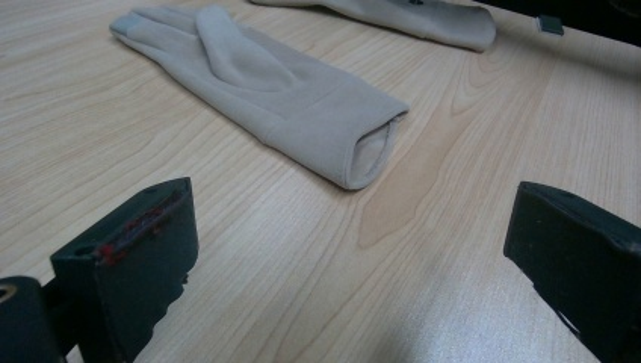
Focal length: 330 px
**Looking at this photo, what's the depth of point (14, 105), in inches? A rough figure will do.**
Approx. 8 in.

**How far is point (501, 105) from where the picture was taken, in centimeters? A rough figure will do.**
Approx. 24 cm.

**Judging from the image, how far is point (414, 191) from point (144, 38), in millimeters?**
Approx. 229 mm.

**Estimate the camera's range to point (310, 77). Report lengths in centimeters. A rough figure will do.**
Approx. 24 cm.

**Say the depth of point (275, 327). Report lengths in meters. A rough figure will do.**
Approx. 0.12 m.

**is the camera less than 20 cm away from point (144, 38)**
No.

